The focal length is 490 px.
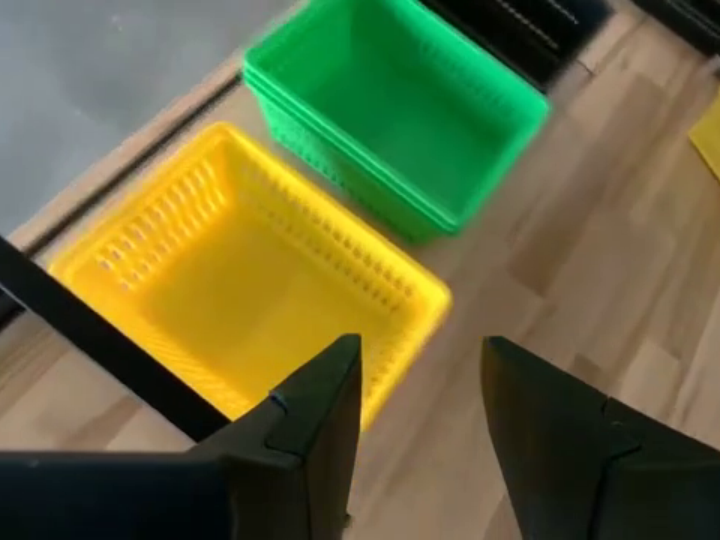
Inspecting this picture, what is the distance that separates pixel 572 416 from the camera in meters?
0.067

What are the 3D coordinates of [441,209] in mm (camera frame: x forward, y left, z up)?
(261, -44, 33)

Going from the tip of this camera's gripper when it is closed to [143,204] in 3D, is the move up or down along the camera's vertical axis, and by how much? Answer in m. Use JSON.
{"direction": "up", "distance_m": 0.051}

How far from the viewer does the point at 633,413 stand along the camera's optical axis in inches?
2.67

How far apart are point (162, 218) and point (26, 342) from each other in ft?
0.438

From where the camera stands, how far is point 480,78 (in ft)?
1.044

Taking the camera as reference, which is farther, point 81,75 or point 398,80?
point 81,75

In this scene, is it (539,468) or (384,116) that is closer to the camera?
(539,468)

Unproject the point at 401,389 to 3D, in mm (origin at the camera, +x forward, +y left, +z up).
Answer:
(335, -29, -83)

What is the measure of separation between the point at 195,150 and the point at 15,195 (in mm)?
1195

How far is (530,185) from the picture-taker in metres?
0.414

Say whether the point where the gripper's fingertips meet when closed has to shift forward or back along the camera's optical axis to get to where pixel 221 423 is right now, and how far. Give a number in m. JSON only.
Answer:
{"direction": "forward", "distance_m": 0.037}

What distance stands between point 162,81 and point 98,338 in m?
1.405

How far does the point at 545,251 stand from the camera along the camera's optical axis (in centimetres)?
39.3

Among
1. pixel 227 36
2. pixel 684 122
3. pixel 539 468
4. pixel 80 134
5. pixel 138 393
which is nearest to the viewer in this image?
pixel 539 468

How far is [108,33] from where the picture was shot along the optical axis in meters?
1.384

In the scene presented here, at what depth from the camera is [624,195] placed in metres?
0.428

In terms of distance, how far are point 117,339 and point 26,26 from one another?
63.01 inches

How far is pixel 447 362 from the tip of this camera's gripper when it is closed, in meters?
0.248

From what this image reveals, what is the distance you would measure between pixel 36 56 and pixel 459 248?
1432 mm

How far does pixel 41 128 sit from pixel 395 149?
1.258m

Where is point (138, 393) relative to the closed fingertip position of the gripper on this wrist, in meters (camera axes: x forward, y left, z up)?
(0.037, 0.081, -0.016)

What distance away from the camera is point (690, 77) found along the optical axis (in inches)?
19.68

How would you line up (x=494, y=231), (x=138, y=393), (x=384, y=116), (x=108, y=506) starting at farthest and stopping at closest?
(x=494, y=231) > (x=384, y=116) > (x=138, y=393) > (x=108, y=506)

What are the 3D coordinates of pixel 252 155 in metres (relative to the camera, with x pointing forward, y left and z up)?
(0.259, 0.056, 0.060)

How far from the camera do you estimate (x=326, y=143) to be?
0.279m

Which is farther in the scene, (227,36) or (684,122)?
(227,36)
